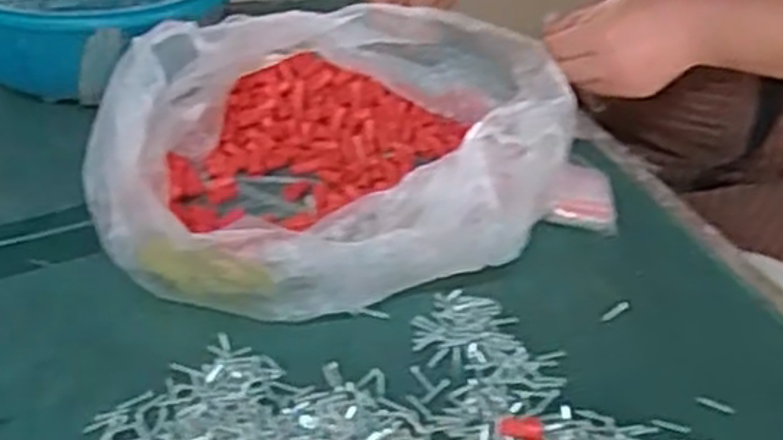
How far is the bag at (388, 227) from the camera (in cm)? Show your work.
Opposite edges: (81, 178), (575, 131)
True span ~ 37.5 cm
Apparent span = sqrt((575 - 81)**2 + (178 - 131)**2) = 496 px
Focal length ~ 970 px
Distance from the camera = focal length * true span / apparent span = 970 * 37.5 / 496 = 73.3 cm
